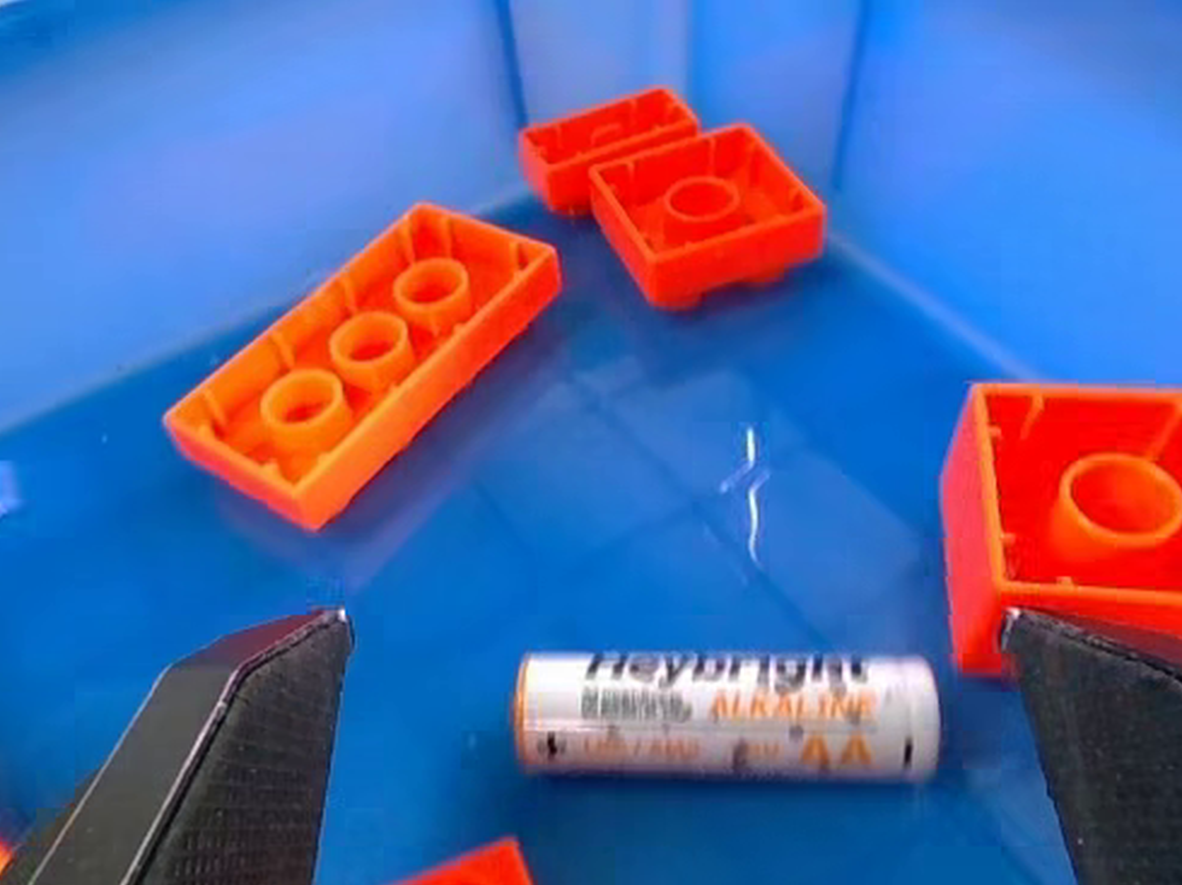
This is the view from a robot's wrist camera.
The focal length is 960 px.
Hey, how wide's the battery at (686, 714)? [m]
0.015 metres.
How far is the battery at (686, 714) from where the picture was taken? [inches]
4.6 inches.
